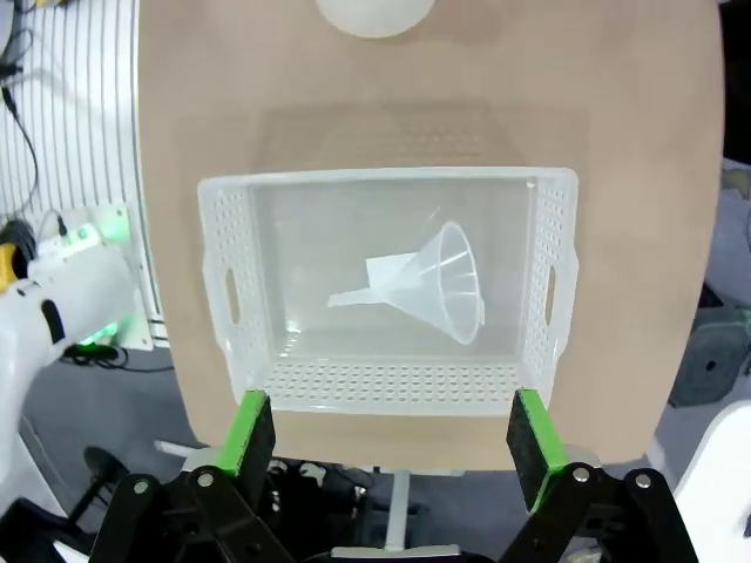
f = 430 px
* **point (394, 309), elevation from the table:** 0.0 centimetres
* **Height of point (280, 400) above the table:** 6.9 centimetres
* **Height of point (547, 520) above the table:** 32.0 centimetres
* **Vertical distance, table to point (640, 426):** 0.0 centimetres
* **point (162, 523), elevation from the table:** 32.3 centimetres
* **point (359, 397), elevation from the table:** 5.9 centimetres
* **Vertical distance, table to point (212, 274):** 7.4 centimetres
